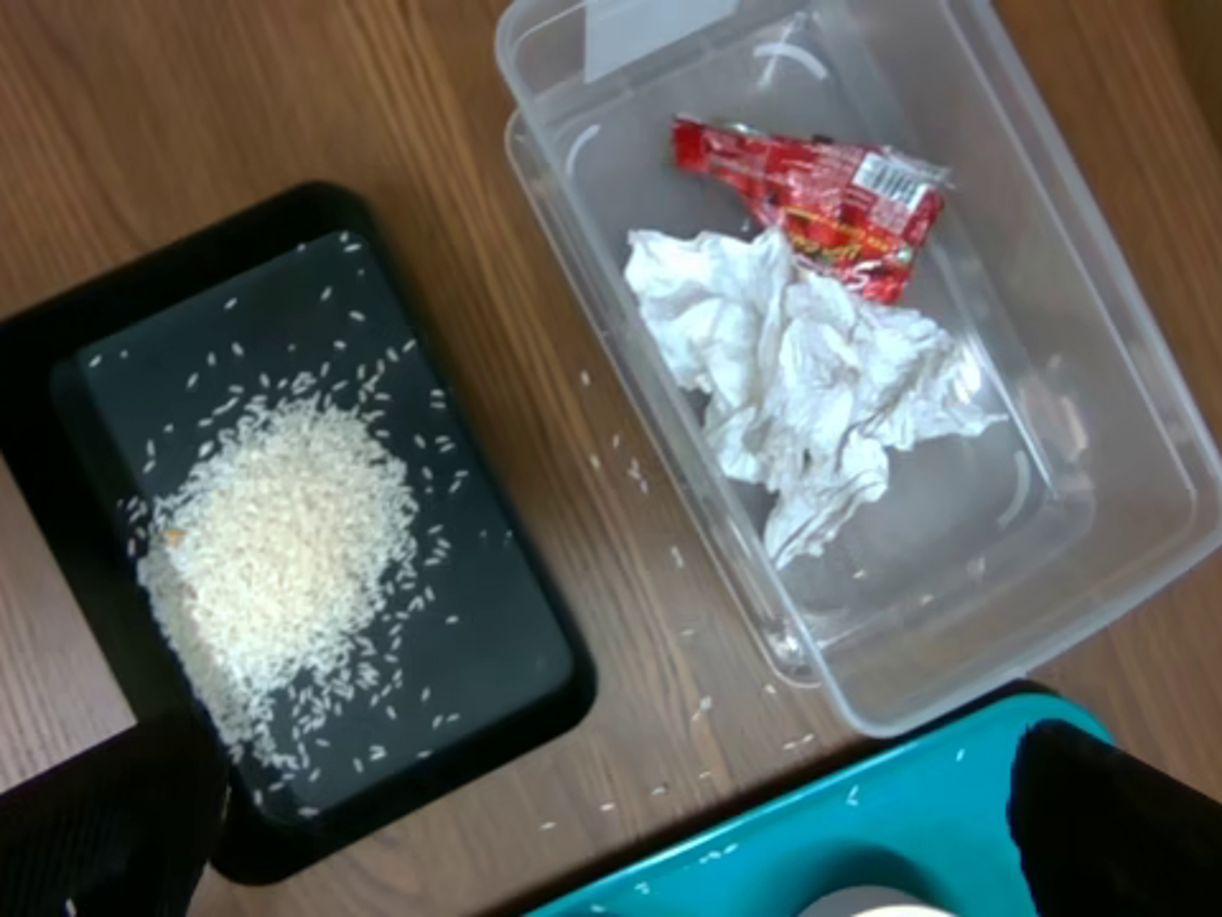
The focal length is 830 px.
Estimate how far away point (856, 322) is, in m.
0.400
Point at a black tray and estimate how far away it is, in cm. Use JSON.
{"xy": [85, 365], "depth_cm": 39.0}
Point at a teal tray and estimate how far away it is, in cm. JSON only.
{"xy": [899, 824], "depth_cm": 41.8}
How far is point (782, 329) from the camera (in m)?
0.377
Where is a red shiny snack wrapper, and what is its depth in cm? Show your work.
Pixel: (854, 202)
Edge pixels: (675, 127), (922, 242)
Size in pixels = √((922 − 675)² + (242 − 127)²) = 272 px
True size ≈ 13.0 cm
Distance = focal length × true size / size in pixels = 830 × 13.0 / 272 = 39.7 cm
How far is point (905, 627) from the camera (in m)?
0.419
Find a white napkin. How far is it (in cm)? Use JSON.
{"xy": [826, 370], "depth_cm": 37.9}
